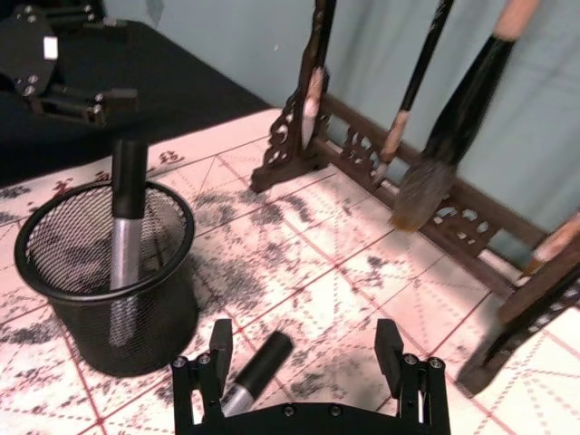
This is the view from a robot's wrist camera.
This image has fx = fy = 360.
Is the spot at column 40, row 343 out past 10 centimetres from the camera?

yep

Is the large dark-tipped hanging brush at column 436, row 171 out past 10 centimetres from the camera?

yep

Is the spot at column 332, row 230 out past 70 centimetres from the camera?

nope

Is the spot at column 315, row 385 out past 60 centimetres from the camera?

nope

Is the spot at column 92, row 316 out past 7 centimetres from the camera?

yep

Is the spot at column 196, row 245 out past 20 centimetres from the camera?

yep

